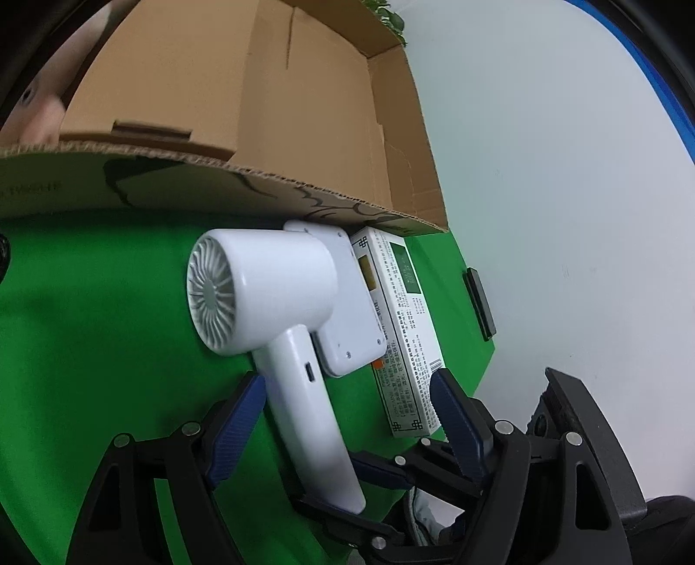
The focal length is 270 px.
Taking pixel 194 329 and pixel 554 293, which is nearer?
pixel 194 329

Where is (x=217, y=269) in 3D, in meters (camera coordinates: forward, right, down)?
(0.126, -0.069, -0.018)

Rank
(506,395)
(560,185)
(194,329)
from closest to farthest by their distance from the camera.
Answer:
(194,329), (560,185), (506,395)

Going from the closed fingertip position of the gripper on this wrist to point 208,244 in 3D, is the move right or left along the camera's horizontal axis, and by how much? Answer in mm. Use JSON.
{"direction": "left", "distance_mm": 76}

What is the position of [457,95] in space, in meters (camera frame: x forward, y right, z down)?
(0.636, 0.356, -0.690)

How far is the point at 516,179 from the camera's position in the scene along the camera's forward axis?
1.933 ft

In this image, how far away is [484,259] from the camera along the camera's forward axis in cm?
69.1

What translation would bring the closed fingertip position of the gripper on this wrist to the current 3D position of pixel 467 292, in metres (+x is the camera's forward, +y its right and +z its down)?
(0.474, 0.284, -0.060)

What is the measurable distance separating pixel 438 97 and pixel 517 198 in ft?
1.486

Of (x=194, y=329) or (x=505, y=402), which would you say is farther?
(x=505, y=402)

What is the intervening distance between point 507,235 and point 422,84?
0.632 m

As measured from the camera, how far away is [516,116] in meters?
0.536

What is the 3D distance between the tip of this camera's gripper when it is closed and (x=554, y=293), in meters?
0.704

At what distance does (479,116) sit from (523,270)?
49.9cm

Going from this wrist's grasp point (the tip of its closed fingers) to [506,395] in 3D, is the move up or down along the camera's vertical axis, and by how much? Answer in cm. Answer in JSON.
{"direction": "down", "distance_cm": 24.6}

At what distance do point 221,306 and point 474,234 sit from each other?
74.2cm

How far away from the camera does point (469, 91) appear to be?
606 mm

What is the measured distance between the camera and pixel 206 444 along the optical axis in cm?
6.7

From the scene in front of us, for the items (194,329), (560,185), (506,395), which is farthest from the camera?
(506,395)

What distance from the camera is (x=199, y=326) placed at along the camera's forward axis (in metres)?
0.130

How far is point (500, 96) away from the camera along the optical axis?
0.547 meters

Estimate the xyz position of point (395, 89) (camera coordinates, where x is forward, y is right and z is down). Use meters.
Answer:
(0.332, 0.074, -0.351)

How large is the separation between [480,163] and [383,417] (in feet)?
2.473

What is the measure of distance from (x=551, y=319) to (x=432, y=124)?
2.329ft

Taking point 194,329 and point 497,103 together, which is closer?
point 194,329

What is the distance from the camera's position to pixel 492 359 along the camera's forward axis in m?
0.702

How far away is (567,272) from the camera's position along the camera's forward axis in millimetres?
536
